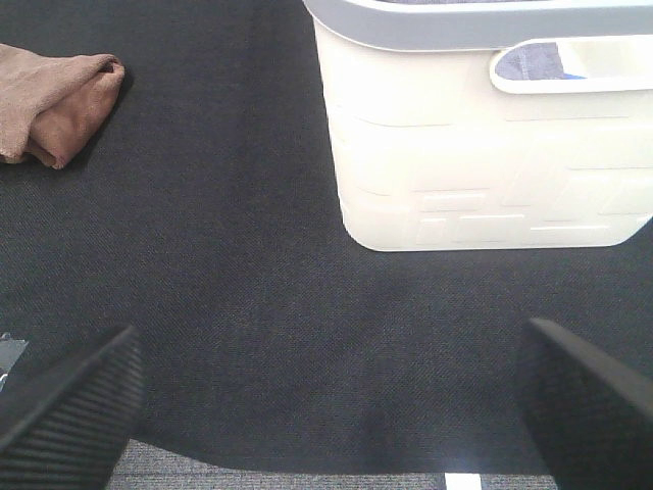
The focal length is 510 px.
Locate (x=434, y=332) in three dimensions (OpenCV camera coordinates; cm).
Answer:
(7.6, 7.5, 36.4)

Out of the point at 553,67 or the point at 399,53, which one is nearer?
the point at 399,53

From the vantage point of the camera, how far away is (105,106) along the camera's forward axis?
1.568 ft

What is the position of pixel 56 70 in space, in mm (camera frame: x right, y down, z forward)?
(-240, -139, 458)

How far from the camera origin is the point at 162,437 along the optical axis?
0.326 metres

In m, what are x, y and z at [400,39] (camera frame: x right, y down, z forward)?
(0.031, -0.078, 0.213)

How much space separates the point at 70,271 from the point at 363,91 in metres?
0.275

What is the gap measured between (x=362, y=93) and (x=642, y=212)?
22.7 centimetres

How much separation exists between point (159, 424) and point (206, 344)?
57 millimetres

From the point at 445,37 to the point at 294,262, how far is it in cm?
22.3

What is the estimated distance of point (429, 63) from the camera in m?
0.231

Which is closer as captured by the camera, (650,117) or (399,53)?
(399,53)

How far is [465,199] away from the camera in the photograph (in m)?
0.332

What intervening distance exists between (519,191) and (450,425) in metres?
0.155

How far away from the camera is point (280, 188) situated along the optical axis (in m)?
0.435

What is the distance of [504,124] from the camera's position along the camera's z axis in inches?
10.54

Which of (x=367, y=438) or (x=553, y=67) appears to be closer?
(x=367, y=438)

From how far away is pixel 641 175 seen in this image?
0.310m

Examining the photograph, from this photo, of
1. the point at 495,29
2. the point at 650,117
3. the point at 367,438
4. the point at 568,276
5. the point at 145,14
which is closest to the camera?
the point at 495,29

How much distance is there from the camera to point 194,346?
1.176 feet

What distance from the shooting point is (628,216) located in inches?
13.93

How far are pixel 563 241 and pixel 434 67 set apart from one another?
0.723ft

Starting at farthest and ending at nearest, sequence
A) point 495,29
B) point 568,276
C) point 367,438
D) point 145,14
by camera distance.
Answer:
point 145,14 > point 568,276 > point 367,438 > point 495,29
